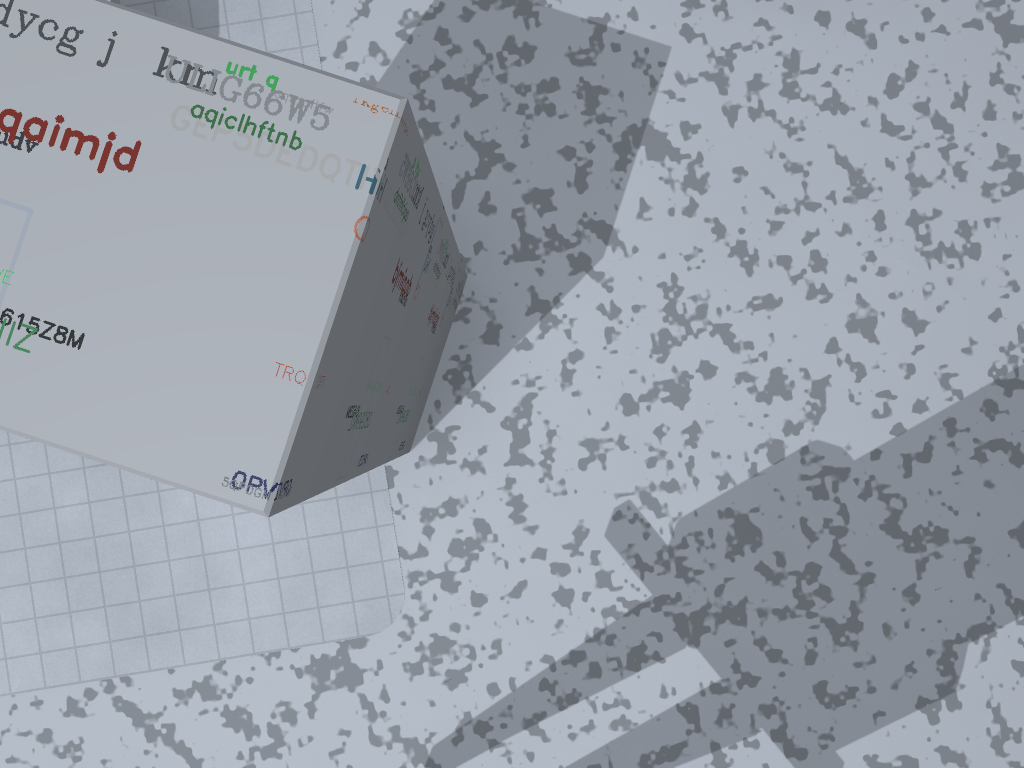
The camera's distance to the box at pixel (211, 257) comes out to 5.1 inches.
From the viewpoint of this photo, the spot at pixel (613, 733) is 12.3 inches away.
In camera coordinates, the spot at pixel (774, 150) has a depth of 12.5 inches.
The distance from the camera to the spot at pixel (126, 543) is 12.4 inches.
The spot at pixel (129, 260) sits 5.1 inches from the camera.
